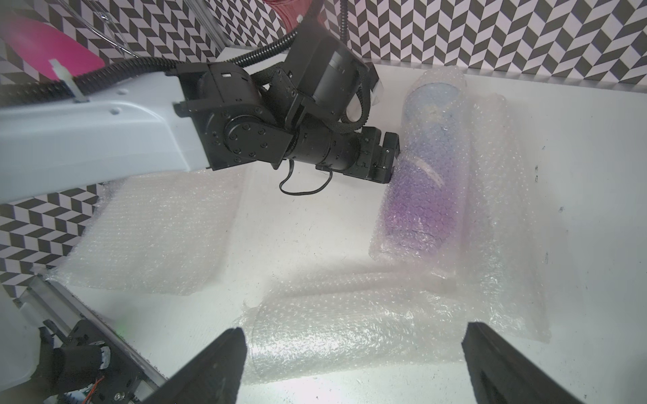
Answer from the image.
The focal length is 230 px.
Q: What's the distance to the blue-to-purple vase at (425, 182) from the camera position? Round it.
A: About 30 cm.
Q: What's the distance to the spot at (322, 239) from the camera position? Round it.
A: About 38 cm.
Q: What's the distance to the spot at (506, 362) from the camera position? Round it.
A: About 7 cm.
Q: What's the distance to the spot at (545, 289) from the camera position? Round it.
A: About 30 cm.
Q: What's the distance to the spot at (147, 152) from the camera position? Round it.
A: About 16 cm.
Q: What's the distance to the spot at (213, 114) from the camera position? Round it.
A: About 17 cm.
